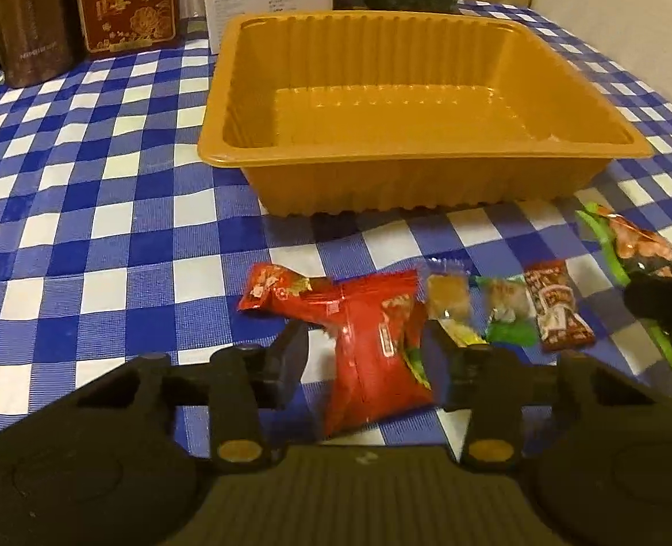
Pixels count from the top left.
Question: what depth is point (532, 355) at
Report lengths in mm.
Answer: about 199 mm

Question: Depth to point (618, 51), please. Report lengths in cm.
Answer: about 45.9 cm

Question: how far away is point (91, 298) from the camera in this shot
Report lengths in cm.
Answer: about 20.8 cm

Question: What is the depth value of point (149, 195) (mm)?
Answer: about 261 mm

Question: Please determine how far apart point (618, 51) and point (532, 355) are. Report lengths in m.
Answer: about 0.540 m

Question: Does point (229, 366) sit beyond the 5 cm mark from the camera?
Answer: yes

